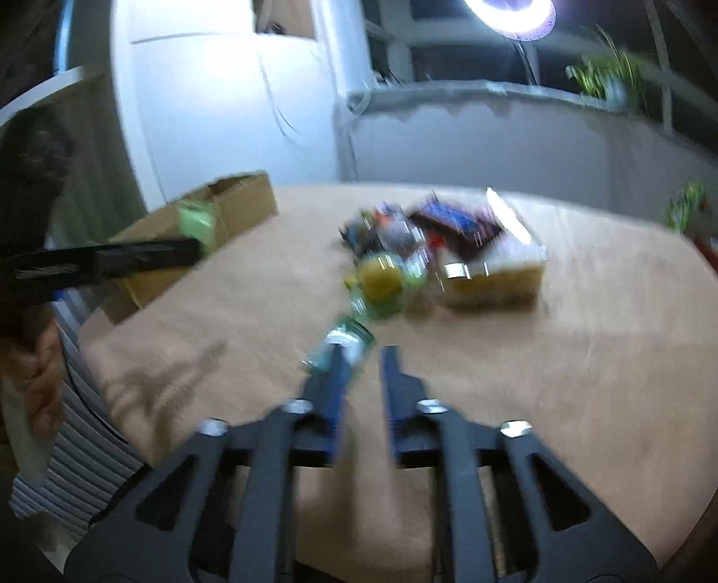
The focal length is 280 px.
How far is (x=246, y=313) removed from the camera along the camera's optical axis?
20.4 cm

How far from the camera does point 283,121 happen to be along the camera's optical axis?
58.5cm

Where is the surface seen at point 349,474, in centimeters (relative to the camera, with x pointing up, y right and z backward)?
(-8.4, -0.5, -10.1)

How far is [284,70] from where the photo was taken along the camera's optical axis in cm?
52.9

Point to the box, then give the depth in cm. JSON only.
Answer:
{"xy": [242, 201], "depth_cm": 33.2}

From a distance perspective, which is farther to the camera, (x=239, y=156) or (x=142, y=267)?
(x=239, y=156)

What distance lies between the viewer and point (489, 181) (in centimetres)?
69.3

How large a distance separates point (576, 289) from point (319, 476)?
0.220 m

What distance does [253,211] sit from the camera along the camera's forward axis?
356 millimetres

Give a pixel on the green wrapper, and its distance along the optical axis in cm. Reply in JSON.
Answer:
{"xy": [195, 222], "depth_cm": 14.9}

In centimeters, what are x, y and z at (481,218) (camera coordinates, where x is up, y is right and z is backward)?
(4.5, 8.3, -17.3)

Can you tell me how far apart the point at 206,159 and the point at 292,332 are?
1.466 ft

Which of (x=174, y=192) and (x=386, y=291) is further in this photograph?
(x=174, y=192)

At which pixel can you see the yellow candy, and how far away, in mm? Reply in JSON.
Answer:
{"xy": [381, 281], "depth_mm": 174}

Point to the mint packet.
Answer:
(345, 340)

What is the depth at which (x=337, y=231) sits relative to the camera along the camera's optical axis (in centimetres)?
30.4

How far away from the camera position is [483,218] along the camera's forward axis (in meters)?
0.173

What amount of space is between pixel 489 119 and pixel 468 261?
671mm

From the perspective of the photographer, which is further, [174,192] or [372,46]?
[372,46]

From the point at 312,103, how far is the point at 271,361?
29.62 inches

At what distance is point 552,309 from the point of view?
6.30 inches
